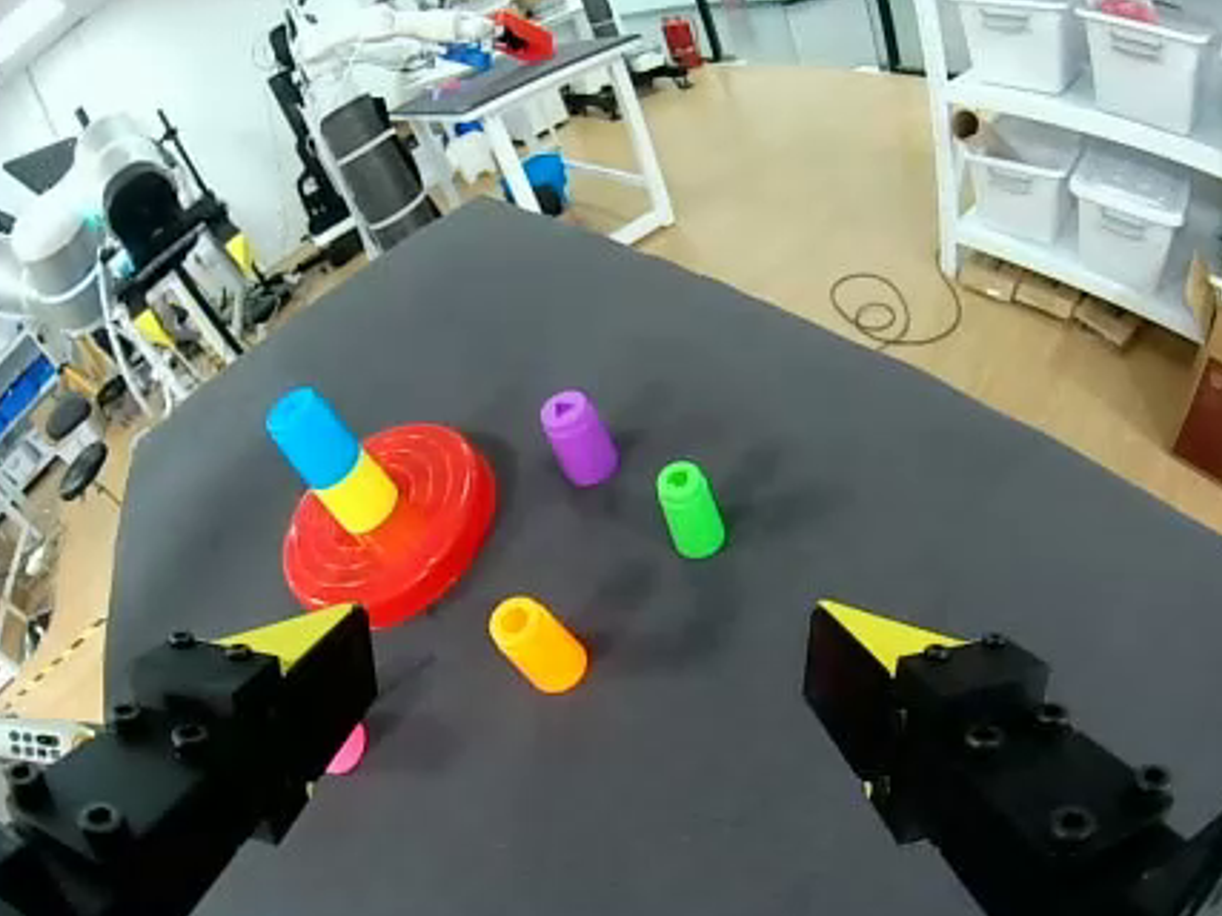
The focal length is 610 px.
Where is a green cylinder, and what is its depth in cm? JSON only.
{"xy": [696, 533], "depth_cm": 31.2}
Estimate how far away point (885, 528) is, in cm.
29.6
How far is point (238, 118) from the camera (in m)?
2.678
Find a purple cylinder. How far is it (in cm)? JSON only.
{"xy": [570, 422], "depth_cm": 36.4}
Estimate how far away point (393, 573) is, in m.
0.355
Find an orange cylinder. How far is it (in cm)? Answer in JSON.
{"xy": [545, 651], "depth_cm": 26.6}
